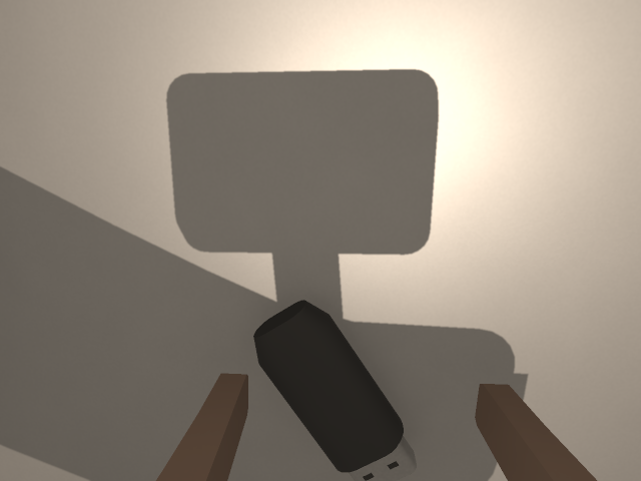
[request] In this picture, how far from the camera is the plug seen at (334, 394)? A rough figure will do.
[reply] Judging by eye, the plug seen at (334, 394) is 3 inches from the camera.
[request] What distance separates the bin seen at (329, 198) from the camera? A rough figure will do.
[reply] Along the camera's viewing axis, the bin seen at (329, 198) is 3 inches out.
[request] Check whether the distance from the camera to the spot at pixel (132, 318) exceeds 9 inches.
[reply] No
